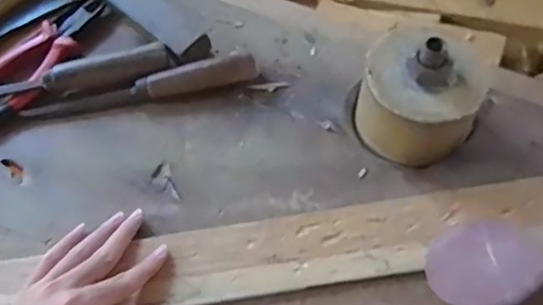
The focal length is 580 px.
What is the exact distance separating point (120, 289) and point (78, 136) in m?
0.181

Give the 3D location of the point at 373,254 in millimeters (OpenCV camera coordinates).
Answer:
(83, 84, 495)

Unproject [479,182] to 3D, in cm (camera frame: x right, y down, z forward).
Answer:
(18.2, 2.6, 52.9)

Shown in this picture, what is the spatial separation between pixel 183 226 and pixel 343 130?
175mm

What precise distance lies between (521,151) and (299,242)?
0.218 meters

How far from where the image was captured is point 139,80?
571mm

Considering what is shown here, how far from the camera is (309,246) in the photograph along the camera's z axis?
498mm

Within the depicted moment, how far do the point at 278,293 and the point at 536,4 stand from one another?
0.437 m

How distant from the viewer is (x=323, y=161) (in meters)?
0.543

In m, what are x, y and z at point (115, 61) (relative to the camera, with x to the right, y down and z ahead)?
(-0.158, -0.092, 0.576)

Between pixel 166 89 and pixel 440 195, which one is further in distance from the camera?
pixel 166 89

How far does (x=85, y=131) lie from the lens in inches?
22.43

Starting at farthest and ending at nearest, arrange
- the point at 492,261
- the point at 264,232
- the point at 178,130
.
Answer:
the point at 178,130, the point at 264,232, the point at 492,261

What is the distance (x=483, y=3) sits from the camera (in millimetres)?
682

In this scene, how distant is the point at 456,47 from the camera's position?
52.1 centimetres

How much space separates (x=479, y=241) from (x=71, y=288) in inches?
12.63

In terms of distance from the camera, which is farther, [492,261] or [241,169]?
[241,169]

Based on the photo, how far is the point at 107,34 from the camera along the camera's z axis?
624 mm

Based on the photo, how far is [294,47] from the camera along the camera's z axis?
61.0 cm

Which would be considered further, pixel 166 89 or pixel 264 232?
pixel 166 89

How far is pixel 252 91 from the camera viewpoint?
1.912ft

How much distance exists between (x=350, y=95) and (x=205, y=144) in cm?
14.9

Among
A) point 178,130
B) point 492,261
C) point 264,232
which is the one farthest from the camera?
point 178,130
